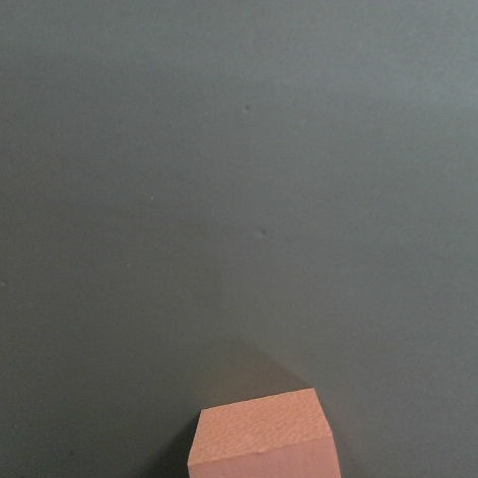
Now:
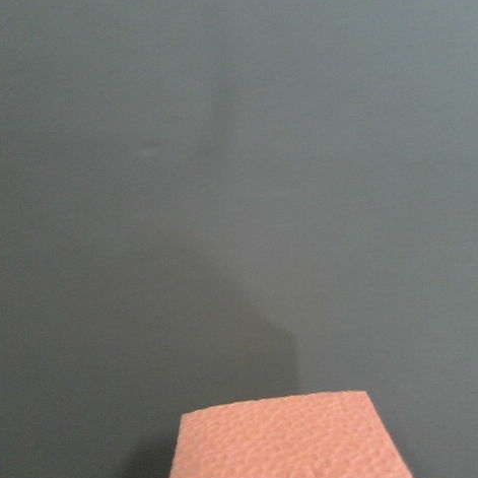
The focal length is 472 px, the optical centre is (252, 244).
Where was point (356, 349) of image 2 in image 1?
[460, 383]
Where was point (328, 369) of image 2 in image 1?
[434, 397]
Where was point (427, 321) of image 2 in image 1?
out of view
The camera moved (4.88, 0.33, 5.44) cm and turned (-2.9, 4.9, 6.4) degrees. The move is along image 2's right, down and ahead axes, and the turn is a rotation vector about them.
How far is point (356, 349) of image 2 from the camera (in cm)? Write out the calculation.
Match in image 1: (460, 383)
Lens distortion: small
With the camera's turn undone = (460, 383) rotated by (2.9, -4.9, -6.4) degrees = (423, 333)
Disparity in x = 423 - 356 = 67 px
Pixels from centre = 423 - 252 = 171 px
Depth = (focal length * move right - pixels from centre * move ahead) / disparity = (472 * 4.88 - 171 * 5.44) / 67 = (2303.36 - 930.24) / 67 = 1373.12 / 67 = 20.5 cm
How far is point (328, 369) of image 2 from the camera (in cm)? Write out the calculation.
Match in image 1: (434, 397)
Lens distortion: small
With the camera's turn undone = (434, 397) rotated by (2.9, -4.9, -6.4) degrees = (401, 349)
Disparity in x = 401 - 328 = 73 px
Pixels from centre = 401 - 252 = 149 px
Depth = (focal length * move right - pixels from centre * move ahead) / disparity = (472 * 4.88 - 149 * 5.44) / 73 = (2303.36 - 810.56) / 73 = 1492.8 / 73 = 20.4 cm
